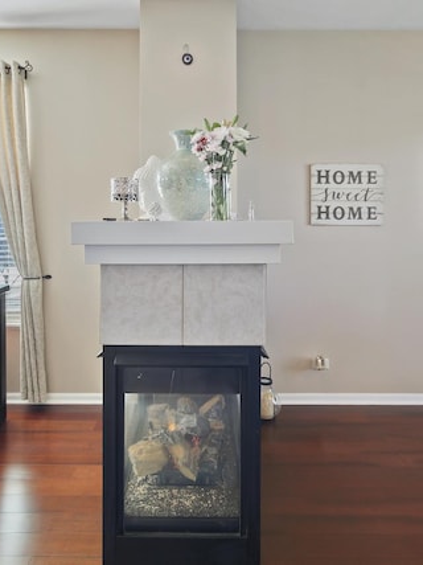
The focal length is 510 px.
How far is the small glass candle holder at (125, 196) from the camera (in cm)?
177.4
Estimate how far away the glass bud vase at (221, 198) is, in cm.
167.1
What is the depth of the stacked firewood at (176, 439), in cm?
163.5
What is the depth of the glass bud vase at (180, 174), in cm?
165.0
